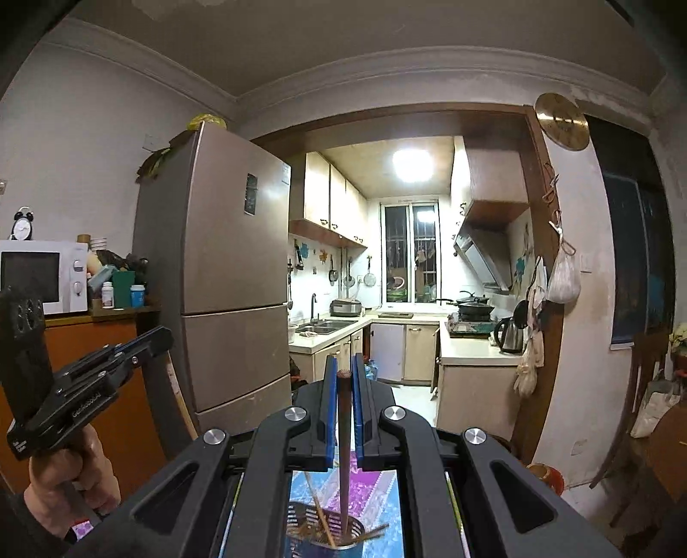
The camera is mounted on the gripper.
larger camera distance the kettle seen at (508, 335) or the tall brown fridge seen at (232, 274): The kettle.
camera distance the spot at pixel (284, 80) minus the spot at pixel (154, 263): 0.46 m.
the spot at pixel (375, 311) depth from viewpoint: 3.31 m.
the spot at pixel (484, 392) depth: 1.28 m.
estimated 3D distance, the tall brown fridge seen at (232, 274) to the kettle seen at (508, 335): 1.50 m.
